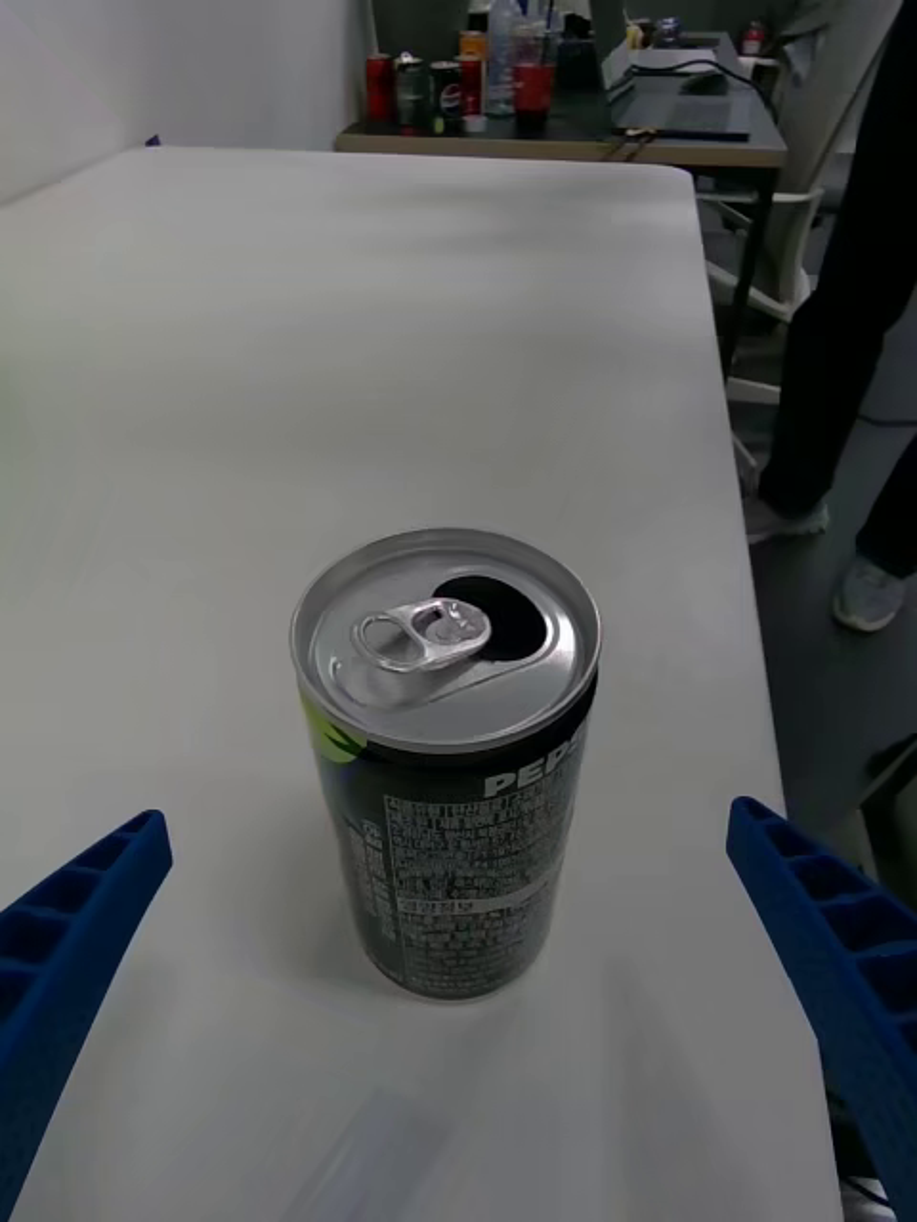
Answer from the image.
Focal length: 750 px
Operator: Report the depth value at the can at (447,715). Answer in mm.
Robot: 115
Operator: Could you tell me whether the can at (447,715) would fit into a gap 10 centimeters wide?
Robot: Yes.
